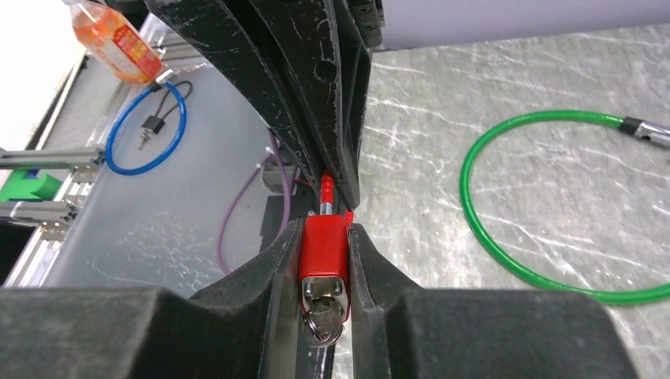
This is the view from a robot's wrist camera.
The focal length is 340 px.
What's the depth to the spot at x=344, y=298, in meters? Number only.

0.122

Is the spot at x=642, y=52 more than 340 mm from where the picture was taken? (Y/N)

Y

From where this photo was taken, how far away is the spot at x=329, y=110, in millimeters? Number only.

132

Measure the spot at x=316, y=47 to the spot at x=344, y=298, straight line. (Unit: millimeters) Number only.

86

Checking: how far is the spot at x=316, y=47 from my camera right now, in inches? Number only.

4.4

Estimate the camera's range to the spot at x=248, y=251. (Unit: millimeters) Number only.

497

